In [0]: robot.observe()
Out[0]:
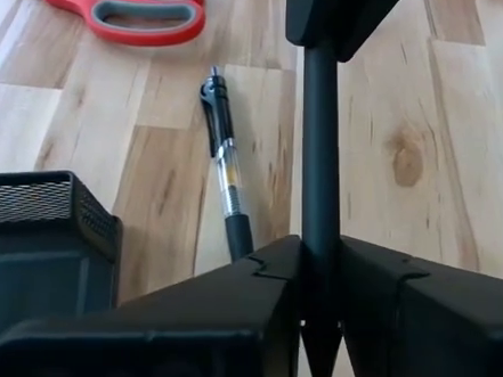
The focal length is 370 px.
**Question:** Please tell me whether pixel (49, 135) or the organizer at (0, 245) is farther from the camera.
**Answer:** That would be pixel (49, 135).

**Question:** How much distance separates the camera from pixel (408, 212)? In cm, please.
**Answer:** 19.7 centimetres.

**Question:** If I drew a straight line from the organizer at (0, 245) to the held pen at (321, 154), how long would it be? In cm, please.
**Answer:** Around 16.3 centimetres, point to point.

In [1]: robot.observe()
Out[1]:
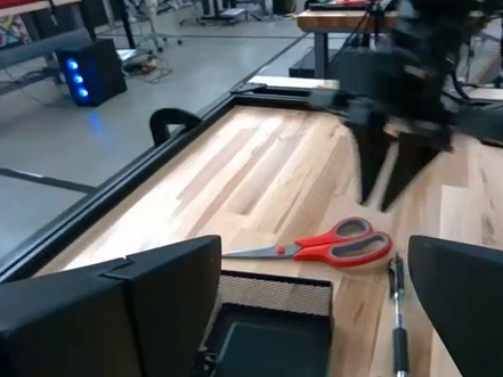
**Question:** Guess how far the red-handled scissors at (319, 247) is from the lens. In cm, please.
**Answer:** The red-handled scissors at (319, 247) sits about 40.4 centimetres away.

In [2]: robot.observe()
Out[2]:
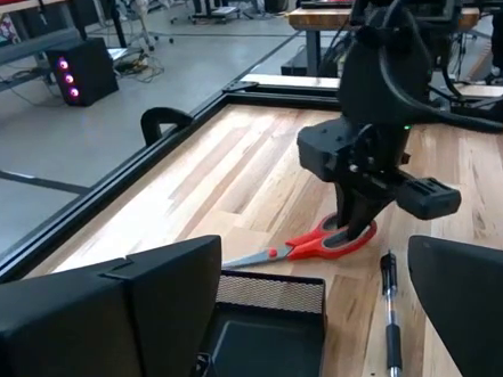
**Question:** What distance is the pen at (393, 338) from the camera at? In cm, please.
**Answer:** That's 29.6 centimetres.

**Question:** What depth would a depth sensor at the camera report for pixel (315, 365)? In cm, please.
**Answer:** The camera is 29.7 centimetres from pixel (315, 365).

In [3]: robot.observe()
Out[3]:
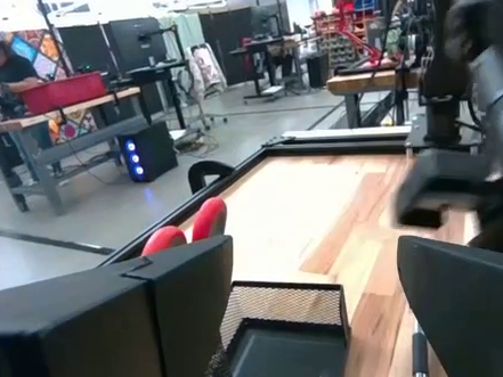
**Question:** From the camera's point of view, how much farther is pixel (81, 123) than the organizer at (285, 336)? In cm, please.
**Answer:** Approximately 362.8 centimetres.

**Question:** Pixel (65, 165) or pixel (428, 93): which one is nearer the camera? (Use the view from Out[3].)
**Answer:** Pixel (428, 93), by the look of it.

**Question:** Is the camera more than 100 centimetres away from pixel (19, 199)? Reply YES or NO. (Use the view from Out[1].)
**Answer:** YES

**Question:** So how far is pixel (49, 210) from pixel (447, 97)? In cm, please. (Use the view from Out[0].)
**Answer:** My estimate is 23.4 centimetres.

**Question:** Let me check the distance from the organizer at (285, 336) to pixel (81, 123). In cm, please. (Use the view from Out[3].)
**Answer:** Close to 411.2 centimetres.

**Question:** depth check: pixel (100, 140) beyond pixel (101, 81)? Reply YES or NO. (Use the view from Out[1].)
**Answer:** NO

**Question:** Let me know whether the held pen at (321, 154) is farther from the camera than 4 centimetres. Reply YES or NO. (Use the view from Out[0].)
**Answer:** YES

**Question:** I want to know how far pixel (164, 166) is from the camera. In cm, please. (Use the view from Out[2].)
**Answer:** About 61.0 centimetres.

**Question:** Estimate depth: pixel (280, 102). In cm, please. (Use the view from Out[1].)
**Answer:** Maybe 76.4 centimetres.

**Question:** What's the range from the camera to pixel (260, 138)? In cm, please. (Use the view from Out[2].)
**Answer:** Around 65.2 centimetres.

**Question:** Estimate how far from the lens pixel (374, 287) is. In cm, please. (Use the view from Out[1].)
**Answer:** 35.7 centimetres, roughly.

